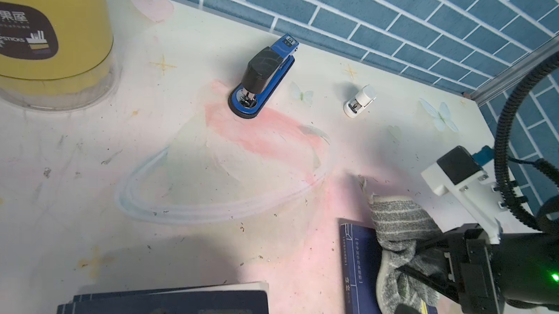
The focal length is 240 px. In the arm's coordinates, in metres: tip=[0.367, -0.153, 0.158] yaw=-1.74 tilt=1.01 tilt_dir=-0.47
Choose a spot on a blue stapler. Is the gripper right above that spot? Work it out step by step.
Blue stapler: at (263, 78)
Going straight down, the gripper lands at: (238, 309)
Gap right in the picture ~ 0.015 m
Gap up in the picture ~ 0.214 m
Picture right, in the arm's axes = (cos(yaw), sin(yaw)) = (cos(-1.74), sin(-1.74)) = (-0.168, -0.986)
Picture up, in the arm's axes = (-sin(yaw), cos(yaw)) = (0.986, -0.168)
Move = gap right * picture right + gap up * picture up = 0.015 * (-0.168, -0.986) + 0.214 * (0.986, -0.168) = (0.208, -0.051) m
Target = tip + move = (0.367, -0.153) + (0.208, -0.051) = (0.575, -0.204) m
Distance to move = sqrt(0.208**2 + (-0.051)**2) = 0.214 m
Lined up (within 0.02 m)? 0.214 >= 0.02, so no
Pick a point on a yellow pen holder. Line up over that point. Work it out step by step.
Yellow pen holder: at (28, 23)
Going straight down, the gripper lands at: (238, 309)
Gap right in the picture ~ -0.152 m
Gap up in the picture ~ 0.152 m
Picture right, in the arm's axes = (cos(yaw), sin(yaw)) = (cos(-1.74), sin(-1.74)) = (-0.168, -0.986)
Picture up, in the arm's axes = (-sin(yaw), cos(yaw)) = (0.986, -0.168)
Move = gap right * picture right + gap up * picture up = -0.152 * (-0.168, -0.986) + 0.152 * (0.986, -0.168) = (0.175, 0.124) m
Target = tip + move = (0.367, -0.153) + (0.175, 0.124) = (0.542, -0.029) m
Distance to move = sqrt(0.175**2 + 0.124**2) = 0.214 m
Lined up to begin with (within 0.02 m)? 0.214 >= 0.02, so no
